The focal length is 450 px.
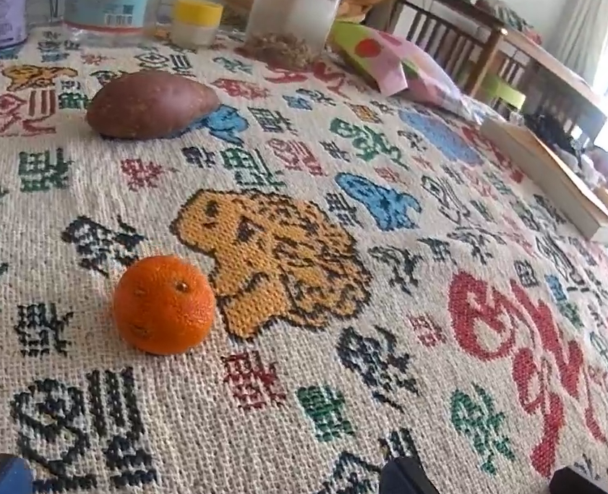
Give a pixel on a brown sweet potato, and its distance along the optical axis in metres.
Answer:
(152, 104), 0.218 metres

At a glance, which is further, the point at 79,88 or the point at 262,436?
the point at 79,88

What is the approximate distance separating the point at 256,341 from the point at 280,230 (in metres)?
0.07

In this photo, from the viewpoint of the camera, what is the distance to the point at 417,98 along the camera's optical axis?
49.7 cm

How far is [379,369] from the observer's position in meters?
0.17

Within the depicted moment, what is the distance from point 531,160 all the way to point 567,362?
32.4 centimetres

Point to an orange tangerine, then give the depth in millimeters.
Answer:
(164, 305), 127 millimeters

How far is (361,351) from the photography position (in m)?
0.17

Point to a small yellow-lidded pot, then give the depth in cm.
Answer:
(197, 21), 38.2 cm

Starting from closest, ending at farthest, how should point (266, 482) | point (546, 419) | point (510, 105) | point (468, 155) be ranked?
point (266, 482)
point (546, 419)
point (468, 155)
point (510, 105)

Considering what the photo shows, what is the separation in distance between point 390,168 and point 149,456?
0.863 feet

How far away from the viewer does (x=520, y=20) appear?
208.1 centimetres

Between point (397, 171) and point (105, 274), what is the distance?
9.02 inches

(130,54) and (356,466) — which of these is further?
(130,54)

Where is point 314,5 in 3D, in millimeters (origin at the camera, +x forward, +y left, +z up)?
(401, -23, 242)

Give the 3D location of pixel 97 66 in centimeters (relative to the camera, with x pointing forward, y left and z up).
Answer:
(30.6, 15.1, 15.0)

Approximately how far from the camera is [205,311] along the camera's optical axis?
0.14m

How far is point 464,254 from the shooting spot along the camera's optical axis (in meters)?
0.26

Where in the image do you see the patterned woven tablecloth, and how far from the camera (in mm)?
(282, 182), 248 mm

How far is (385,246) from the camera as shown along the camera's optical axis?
0.771 feet

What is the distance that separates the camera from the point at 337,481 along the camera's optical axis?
0.417 ft
